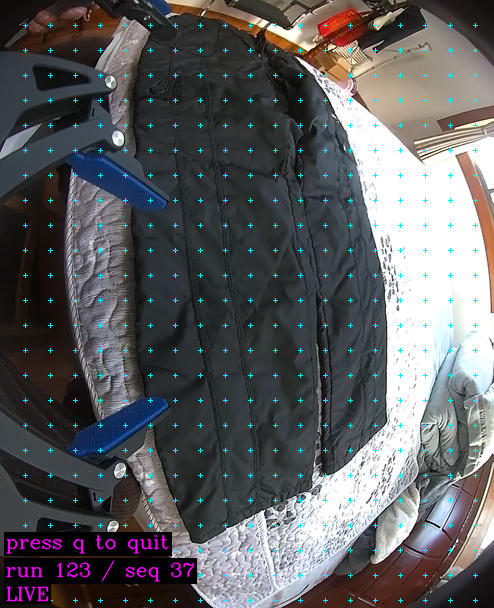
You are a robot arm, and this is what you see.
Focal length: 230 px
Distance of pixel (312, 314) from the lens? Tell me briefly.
It's about 10.5 inches away.

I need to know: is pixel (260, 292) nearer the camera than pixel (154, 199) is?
no

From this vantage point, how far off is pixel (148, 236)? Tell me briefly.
Estimated at 7.0 inches.

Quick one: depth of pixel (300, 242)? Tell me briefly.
That's 10.2 inches.

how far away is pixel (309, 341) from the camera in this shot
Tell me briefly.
Somewhere near 10.4 inches.

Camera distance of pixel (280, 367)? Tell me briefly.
Pixel (280, 367) sits about 9.4 inches away.

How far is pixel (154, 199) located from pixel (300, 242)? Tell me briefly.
7.8 inches

